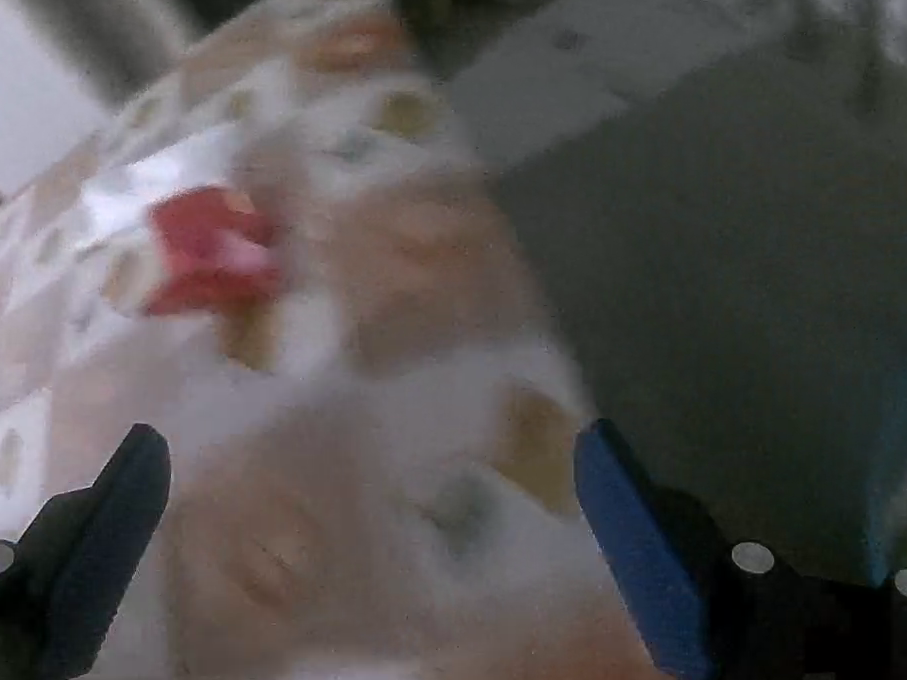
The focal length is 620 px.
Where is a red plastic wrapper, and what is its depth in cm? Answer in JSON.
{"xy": [214, 238], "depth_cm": 30.6}
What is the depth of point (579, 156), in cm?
82.0
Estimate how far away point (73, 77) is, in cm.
83.3
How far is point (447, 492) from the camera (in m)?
0.205
